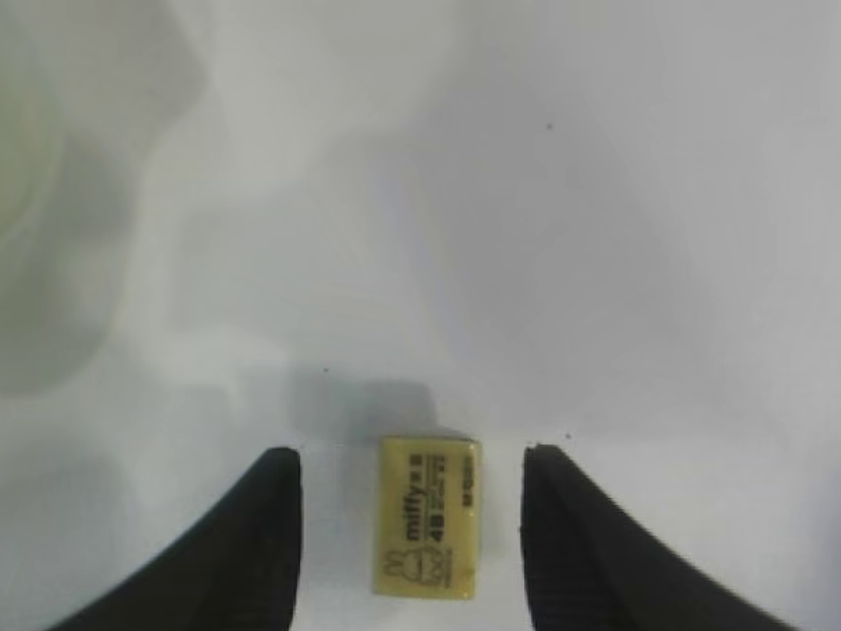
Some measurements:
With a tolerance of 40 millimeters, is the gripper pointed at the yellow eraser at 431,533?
Yes
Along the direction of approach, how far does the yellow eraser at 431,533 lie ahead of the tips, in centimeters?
1.6 centimeters
